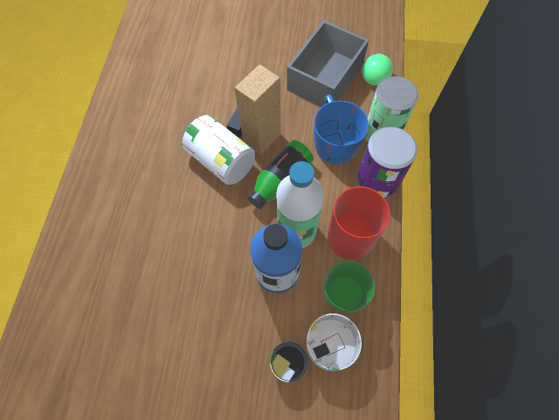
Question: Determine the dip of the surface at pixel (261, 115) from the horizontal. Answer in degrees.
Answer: Around 90°.

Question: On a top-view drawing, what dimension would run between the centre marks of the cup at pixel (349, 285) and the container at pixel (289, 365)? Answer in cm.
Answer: Around 13.4 cm.

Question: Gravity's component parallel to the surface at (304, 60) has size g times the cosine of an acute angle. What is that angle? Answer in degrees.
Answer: Around 1°.

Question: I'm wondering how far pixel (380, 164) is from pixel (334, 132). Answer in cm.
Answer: Around 17.1 cm.

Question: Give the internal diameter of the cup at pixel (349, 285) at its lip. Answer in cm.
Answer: Around 7.1 cm.

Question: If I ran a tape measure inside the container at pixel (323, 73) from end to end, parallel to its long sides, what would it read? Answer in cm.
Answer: Around 12.4 cm.

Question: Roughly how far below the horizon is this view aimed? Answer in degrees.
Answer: Around 67°.

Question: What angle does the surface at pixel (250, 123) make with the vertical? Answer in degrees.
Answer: Around 0°.

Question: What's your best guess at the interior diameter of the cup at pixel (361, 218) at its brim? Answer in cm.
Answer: Around 7.6 cm.

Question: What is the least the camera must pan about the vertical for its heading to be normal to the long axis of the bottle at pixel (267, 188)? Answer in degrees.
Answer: Around 50°.

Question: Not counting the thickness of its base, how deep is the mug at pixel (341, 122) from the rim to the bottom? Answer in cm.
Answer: Around 7.1 cm.

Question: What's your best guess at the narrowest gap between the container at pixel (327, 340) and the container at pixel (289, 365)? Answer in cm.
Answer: Around 0.4 cm.

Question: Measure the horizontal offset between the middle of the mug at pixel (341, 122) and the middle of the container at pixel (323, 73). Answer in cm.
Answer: Around 16.0 cm.

